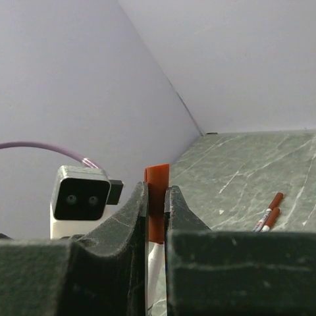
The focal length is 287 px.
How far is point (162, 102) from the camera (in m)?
0.928
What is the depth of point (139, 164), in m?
0.885
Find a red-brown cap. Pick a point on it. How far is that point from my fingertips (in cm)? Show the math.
Where the fingertips would meet: at (162, 192), depth ≈ 14.9 cm
Red-brown cap: at (156, 176), depth ≈ 14.2 cm
Forward = object depth - fingertip depth = 14.2 - 14.9 = -0.7 cm
Right of the fingertips ≈ -0.2 cm
Down from the fingertips ≈ -0.9 cm
Total distance = sqrt(forward^2 + right^2 + down^2) = sqrt((-0.7)^2 + (-0.2)^2 + (-0.9)^2) = 1.2 cm
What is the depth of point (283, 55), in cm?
60.6
